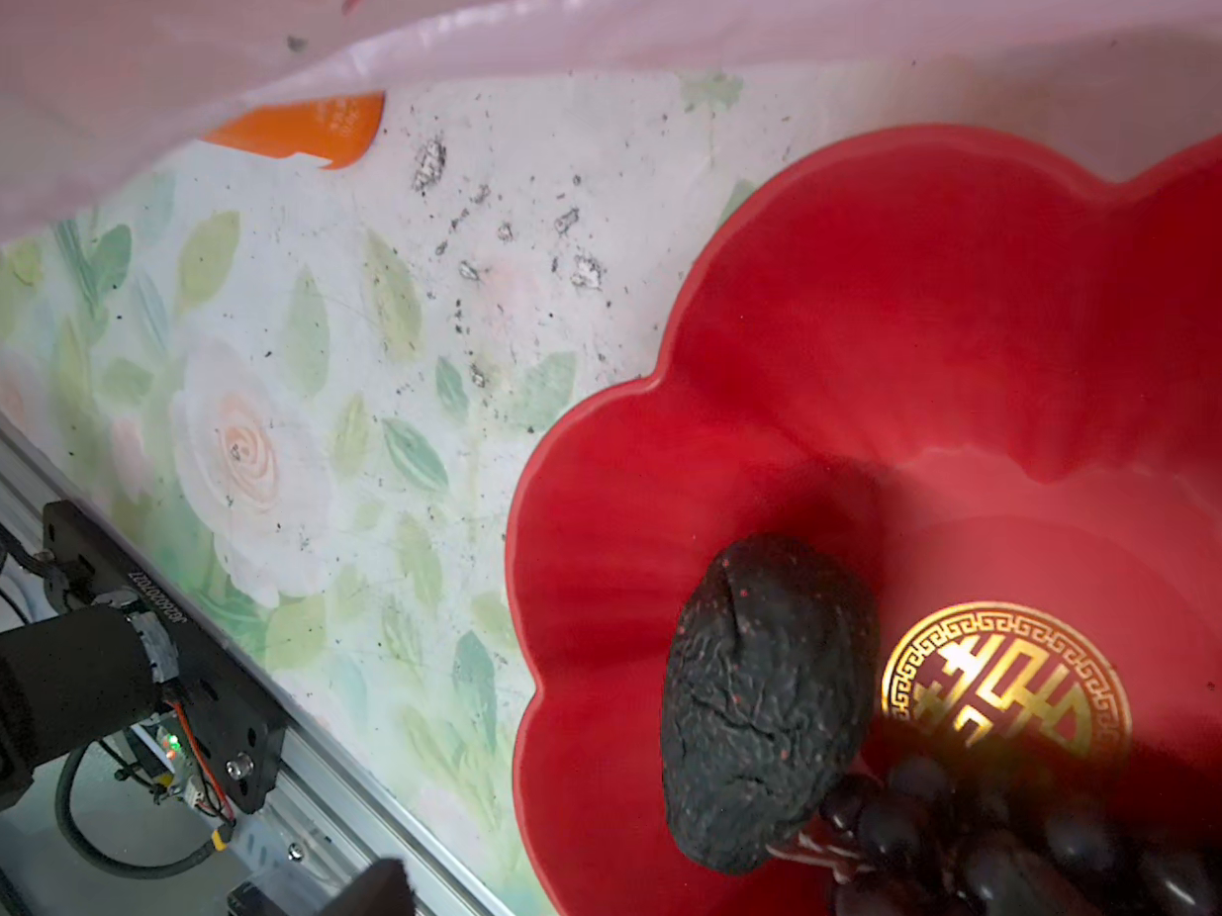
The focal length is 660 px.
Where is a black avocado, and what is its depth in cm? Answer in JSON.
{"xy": [770, 681], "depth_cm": 14.7}
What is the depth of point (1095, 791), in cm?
16.8
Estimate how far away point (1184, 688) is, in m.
0.15
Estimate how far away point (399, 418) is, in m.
0.25
